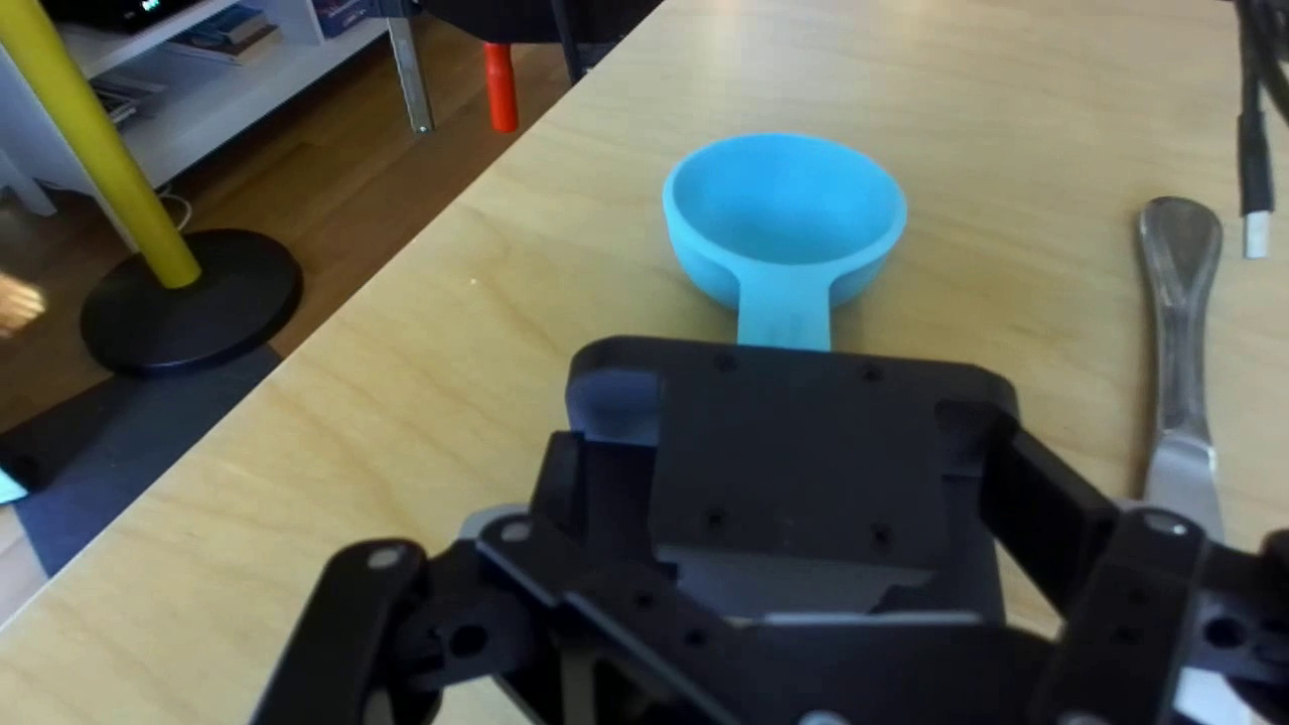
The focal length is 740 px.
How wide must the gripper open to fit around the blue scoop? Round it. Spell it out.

seven centimetres

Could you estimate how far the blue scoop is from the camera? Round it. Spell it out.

twenty-four centimetres

